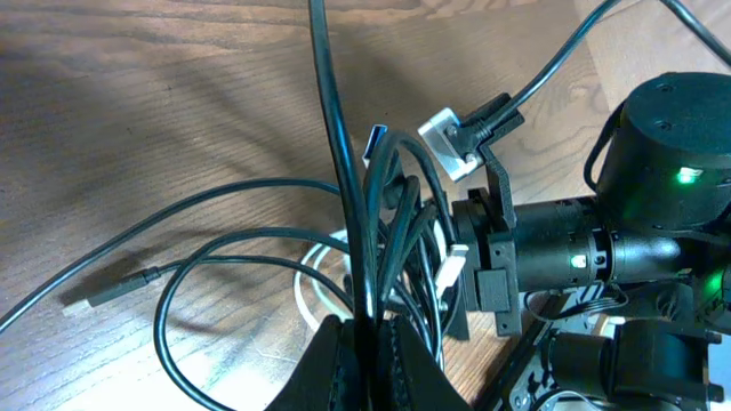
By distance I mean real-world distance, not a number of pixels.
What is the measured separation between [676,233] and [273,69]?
280mm

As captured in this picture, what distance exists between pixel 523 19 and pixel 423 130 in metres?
0.503

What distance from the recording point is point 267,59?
0.954 ft

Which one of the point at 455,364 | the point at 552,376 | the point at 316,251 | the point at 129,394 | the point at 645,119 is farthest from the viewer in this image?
the point at 552,376

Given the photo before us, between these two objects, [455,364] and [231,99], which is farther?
[455,364]

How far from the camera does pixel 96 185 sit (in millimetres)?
210

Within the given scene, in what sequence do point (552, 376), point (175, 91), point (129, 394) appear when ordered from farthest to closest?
point (552, 376) > point (175, 91) > point (129, 394)

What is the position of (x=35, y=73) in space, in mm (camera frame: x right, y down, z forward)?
(-182, -73, 201)

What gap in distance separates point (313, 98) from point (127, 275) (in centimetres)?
18.9

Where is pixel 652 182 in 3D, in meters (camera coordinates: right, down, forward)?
(0.125, -0.011, 0.161)

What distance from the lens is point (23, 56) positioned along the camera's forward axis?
0.651 ft

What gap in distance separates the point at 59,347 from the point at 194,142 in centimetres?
13.7

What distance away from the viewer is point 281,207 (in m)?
0.280

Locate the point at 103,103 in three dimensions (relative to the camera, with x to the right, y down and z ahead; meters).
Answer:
(-0.157, -0.061, 0.218)

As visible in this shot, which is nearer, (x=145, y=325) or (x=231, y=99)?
(x=145, y=325)

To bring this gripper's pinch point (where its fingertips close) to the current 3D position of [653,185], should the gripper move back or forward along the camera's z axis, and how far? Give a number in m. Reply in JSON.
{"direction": "forward", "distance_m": 0.066}

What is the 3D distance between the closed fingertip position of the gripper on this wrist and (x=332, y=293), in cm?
20.5

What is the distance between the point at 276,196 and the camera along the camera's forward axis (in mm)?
278

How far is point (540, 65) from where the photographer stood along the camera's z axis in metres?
0.601

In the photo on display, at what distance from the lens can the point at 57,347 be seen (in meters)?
0.189

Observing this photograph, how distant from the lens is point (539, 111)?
0.570 m

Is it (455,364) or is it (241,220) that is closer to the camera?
(241,220)

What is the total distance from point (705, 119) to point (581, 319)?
38.3 cm

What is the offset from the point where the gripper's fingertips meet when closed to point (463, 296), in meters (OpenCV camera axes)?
(0.051, 0.014, 0.101)

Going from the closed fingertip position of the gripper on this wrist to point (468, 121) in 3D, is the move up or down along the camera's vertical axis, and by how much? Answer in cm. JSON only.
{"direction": "up", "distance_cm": 8.2}

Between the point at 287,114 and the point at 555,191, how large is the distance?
442 mm

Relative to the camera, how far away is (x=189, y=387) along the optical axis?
218 mm
